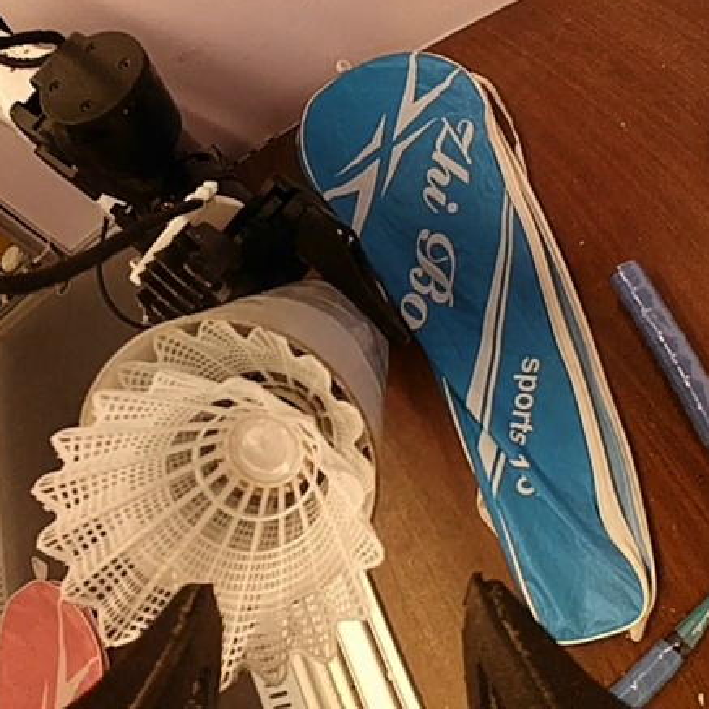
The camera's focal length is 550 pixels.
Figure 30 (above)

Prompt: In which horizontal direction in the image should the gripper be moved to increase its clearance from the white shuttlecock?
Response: Right

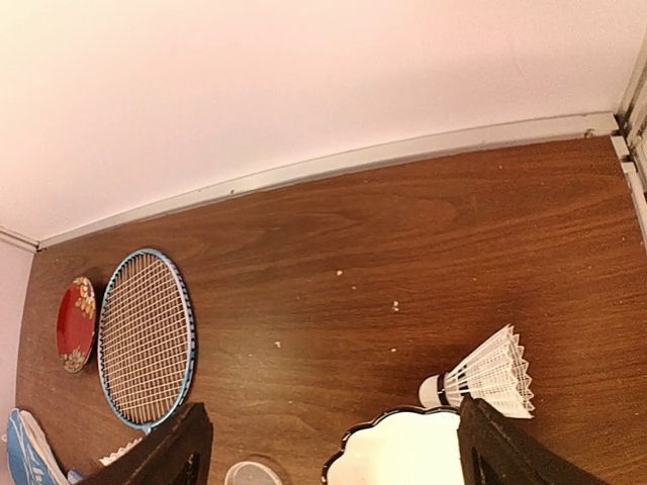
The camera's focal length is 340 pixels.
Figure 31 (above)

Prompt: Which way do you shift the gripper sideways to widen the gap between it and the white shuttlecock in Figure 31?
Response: Left

